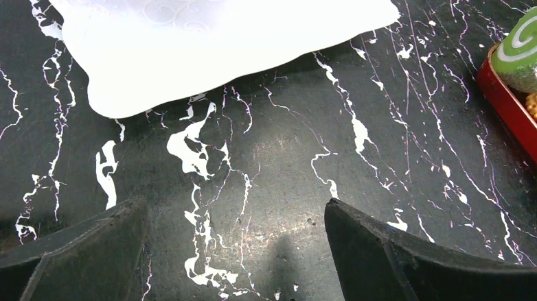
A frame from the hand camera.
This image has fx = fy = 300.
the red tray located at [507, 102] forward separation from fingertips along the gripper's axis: 10 cm
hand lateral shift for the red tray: right by 21 cm
